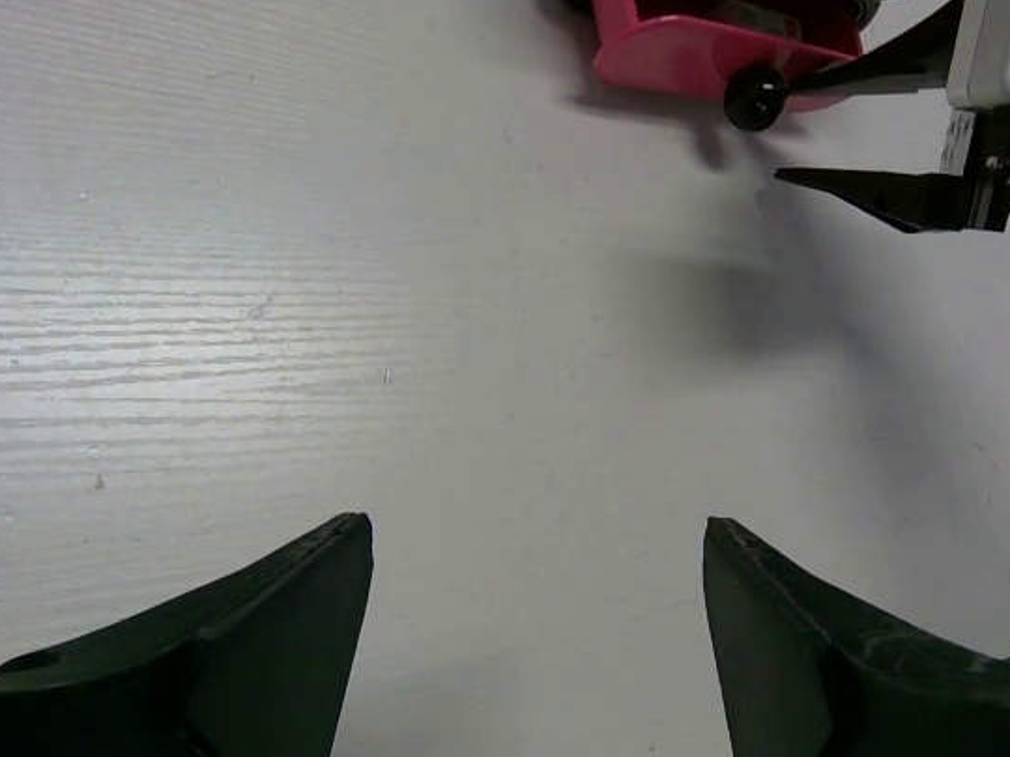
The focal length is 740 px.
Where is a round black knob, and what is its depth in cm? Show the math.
Pixel: (754, 96)
Opposite edges: (735, 76), (777, 118)
Span in pixels = sqrt((777 - 735)^2 + (118 - 76)^2) = 59 px
Real span: about 2.9 cm
Distance from the camera = focal length * real span / span in pixels = 740 * 2.9 / 59 = 36.4 cm
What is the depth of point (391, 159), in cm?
28.1
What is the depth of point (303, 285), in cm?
25.6
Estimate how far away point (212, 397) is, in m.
0.235
